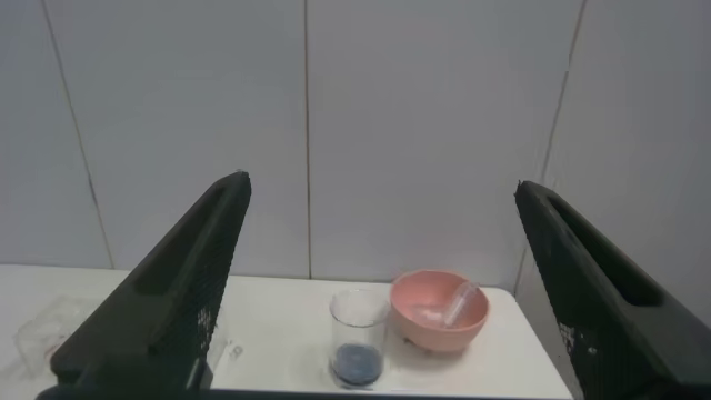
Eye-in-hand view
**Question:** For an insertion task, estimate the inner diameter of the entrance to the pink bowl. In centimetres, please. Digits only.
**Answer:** 14

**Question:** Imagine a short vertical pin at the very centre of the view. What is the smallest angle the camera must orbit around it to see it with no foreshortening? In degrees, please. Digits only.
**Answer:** 22

